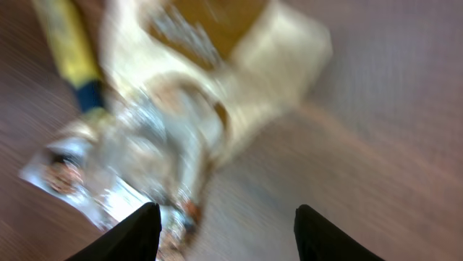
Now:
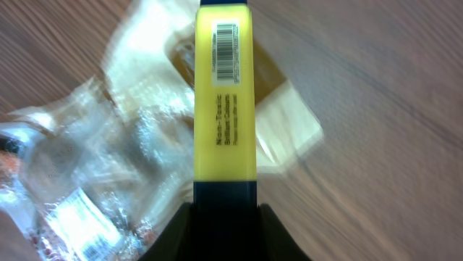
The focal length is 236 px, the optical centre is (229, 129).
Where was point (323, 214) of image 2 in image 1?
[403, 193]
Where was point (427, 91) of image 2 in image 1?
out of view
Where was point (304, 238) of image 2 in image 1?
[385, 225]
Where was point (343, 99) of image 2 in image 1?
[394, 45]
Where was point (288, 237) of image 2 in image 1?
on the gripper
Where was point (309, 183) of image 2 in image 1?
[374, 157]
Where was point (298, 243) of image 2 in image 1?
on the gripper
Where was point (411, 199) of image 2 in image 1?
out of view
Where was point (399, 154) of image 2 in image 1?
out of view
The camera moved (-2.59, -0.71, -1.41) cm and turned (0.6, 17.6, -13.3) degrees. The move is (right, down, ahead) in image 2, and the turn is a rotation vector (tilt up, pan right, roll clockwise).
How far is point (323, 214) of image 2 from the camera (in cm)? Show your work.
In image 1: (403, 193)
Lens distortion: small
Without the rotation = (403, 193) rotated by (-0.6, -17.6, 13.3) degrees = (294, 212)
Shift in x = 294 - 323 = -29 px
Pixels from centre = 294 - 229 = 65 px
Depth = (focal length × move right - pixels from centre × move ahead) / shift = (236 × (-2.59) - 65 × (-1.41)) / (-29) = (-611.24 - (-91.65)) / (-29) = -519.59 / (-29) = 17.9 cm
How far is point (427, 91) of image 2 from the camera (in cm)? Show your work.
In image 1: out of view, so can't triangulate
Depth ≈ 17.7 cm
